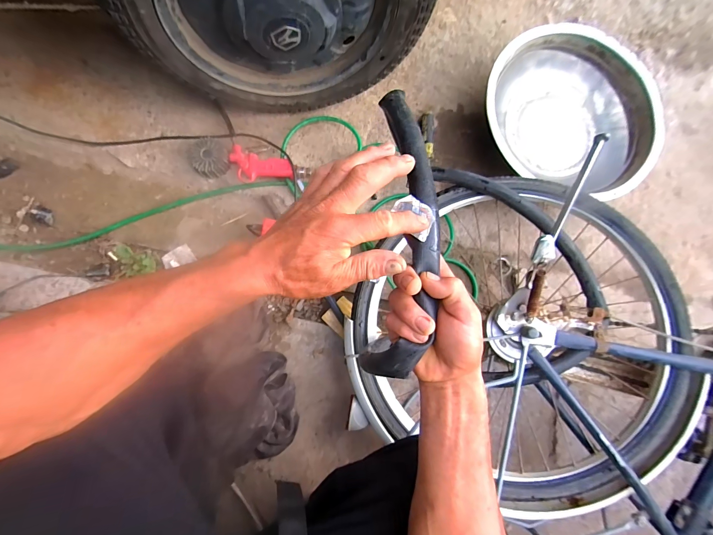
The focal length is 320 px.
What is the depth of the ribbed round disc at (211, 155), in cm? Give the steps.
Opposite edges: (188, 158), (228, 159)
Physical size ≈ 7.8 cm
Size in the image = √((228 − 188)² + (159 − 158)²) = 40 px
Depth = focal length × physical size ÷ size in the image = 320 × 7.8 ÷ 40 = 62.4 cm
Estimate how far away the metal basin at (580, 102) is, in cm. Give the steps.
Opposite edges: (485, 109), (663, 109)
Physical size ≈ 38.8 cm
Size in the image = 663 − 485 = 178 px
Depth = focal length × physical size ÷ size in the image = 320 × 38.8 ÷ 178 = 69.8 cm
